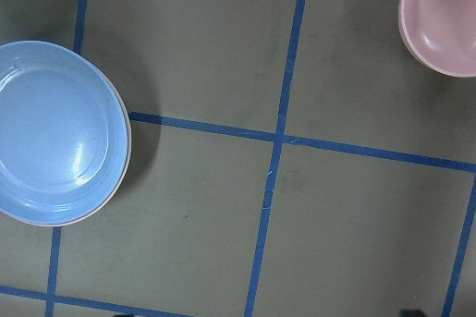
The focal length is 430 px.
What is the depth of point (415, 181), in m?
0.507
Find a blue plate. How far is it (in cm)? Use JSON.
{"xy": [41, 126], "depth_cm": 50.0}
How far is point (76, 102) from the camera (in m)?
0.491
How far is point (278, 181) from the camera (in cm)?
51.2
